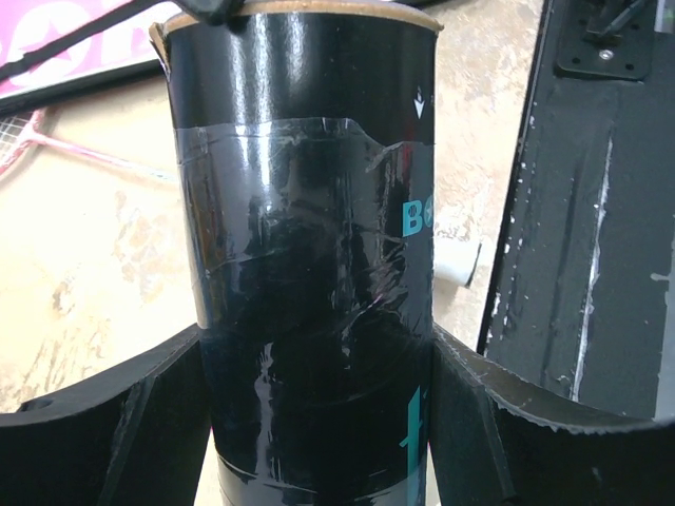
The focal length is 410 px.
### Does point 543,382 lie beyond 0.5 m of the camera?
No

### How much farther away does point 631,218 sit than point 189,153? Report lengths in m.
0.214 m

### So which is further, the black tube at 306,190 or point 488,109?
Point 488,109

